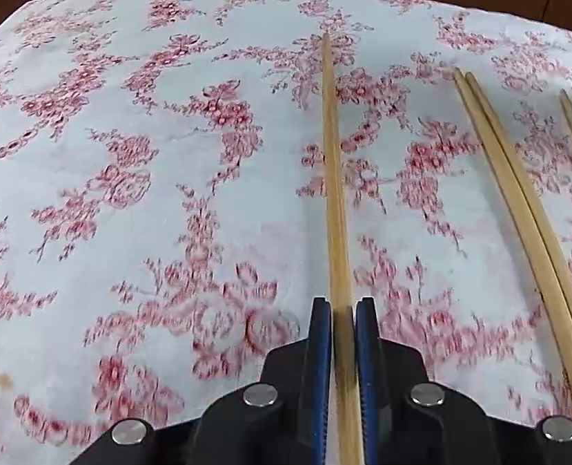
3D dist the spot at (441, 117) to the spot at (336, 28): 9.1 cm.
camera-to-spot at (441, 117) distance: 18.6 cm.
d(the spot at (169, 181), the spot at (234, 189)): 2.8 cm.
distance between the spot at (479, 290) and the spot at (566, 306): 3.4 cm.
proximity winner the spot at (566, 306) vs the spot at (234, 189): The spot at (566, 306).
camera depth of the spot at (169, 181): 16.5 cm.
